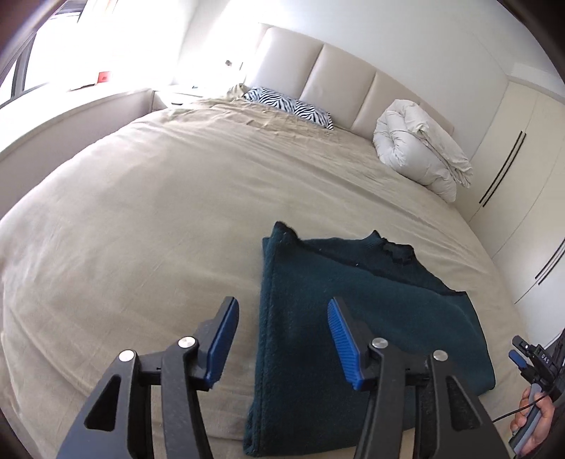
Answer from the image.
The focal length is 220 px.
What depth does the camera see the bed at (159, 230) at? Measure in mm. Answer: approx. 222mm
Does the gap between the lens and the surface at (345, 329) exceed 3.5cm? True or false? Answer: true
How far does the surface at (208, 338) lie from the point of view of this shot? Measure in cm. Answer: approx. 7.7cm
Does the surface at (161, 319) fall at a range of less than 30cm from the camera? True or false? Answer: true
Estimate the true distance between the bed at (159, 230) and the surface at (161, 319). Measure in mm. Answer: approx. 111mm
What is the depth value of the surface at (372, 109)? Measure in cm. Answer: approx. 134.2cm
